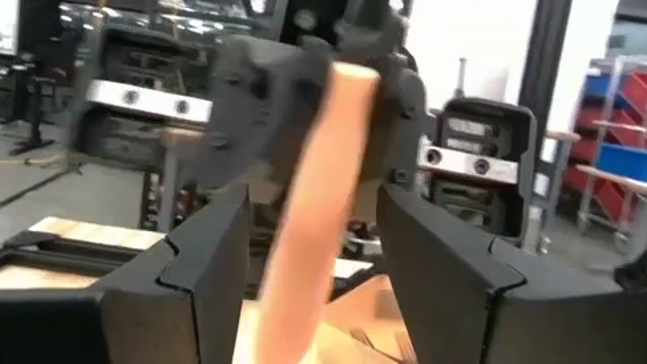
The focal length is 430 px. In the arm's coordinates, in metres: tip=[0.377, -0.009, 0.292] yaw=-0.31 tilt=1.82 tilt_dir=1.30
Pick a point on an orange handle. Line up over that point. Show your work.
Orange handle: at (310, 191)
Where the gripper would land: (313, 203)
Offset right in the picture: about -0.001 m
Offset up in the picture: about 0.001 m
Picture right, in the arm's axes = (cos(yaw), sin(yaw)) = (cos(-0.31), sin(-0.31)) = (0.952, -0.305)
Picture up, in the arm's axes = (-sin(yaw), cos(yaw)) = (0.305, 0.952)
Move = offset right * picture right + offset up * picture up = -0.001 * (0.952, -0.305) + 0.001 * (0.305, 0.952) = (-0.001, 0.001) m
New position = tip + move = (0.377, -0.009) + (-0.001, 0.001) = (0.376, -0.008) m
Distance to move = sqrt((-0.001)^2 + 0.001^2) = 0.001 m
Lined up already (within 0.02 m)? 0.001 < 0.02, so yes
